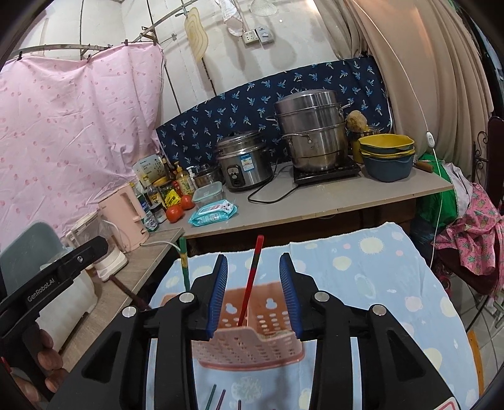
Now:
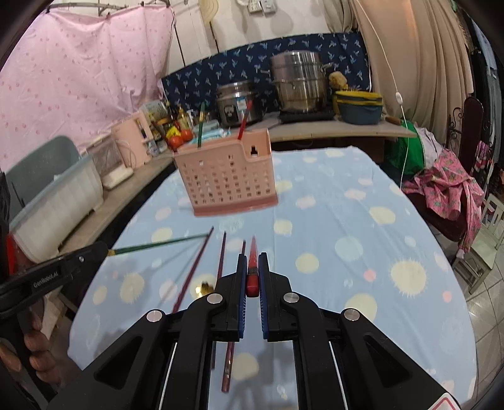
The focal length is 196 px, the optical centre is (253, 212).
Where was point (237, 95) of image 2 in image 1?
[241, 152]
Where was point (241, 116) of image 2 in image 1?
[248, 177]
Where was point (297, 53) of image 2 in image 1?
[309, 94]
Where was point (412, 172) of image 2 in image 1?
[444, 223]
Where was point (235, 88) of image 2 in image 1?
[238, 143]
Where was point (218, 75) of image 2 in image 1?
[217, 123]
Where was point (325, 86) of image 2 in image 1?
[345, 133]
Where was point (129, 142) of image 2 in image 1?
[118, 223]
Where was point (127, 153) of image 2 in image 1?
[119, 234]
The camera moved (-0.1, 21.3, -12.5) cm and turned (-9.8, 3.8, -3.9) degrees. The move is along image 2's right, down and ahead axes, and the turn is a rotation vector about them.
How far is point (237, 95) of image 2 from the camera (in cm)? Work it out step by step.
In image 1: (241, 152)
Lens distortion: too large to triangulate
Estimated depth ≈ 91.8 cm
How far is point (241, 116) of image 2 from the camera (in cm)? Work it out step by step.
In image 1: (248, 177)
Lens distortion: too large to triangulate
Estimated depth ≈ 97.9 cm
